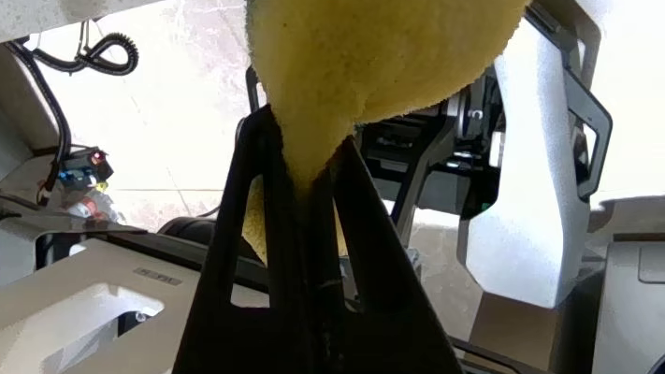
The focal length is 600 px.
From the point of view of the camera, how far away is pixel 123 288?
16.66 inches

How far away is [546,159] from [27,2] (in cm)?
84.7

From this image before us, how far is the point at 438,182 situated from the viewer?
3.825 ft

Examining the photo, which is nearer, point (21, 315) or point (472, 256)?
point (21, 315)

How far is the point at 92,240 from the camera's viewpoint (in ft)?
1.603

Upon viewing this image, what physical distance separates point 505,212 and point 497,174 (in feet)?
0.226

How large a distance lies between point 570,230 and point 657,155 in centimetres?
20.4

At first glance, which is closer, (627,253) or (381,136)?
(381,136)

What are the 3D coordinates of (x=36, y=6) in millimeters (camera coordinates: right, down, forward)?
(-164, -101, 308)

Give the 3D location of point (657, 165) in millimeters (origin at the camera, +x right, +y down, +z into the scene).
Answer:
(541, -40, 1112)

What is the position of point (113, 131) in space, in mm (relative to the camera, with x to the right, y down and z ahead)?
(-588, -149, 1544)

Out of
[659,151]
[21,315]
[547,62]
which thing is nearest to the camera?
[21,315]

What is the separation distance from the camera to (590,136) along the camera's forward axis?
1013 millimetres

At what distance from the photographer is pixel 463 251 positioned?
3.780ft

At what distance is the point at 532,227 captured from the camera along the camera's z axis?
1067mm

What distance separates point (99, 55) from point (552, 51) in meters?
1.064

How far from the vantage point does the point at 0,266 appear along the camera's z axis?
512 mm

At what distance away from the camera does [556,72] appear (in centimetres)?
89.9

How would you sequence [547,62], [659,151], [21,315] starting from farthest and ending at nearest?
[659,151] → [547,62] → [21,315]

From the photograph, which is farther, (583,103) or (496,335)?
(496,335)

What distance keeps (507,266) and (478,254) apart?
0.166ft

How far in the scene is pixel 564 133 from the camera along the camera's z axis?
0.961 metres

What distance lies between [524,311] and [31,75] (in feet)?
4.367
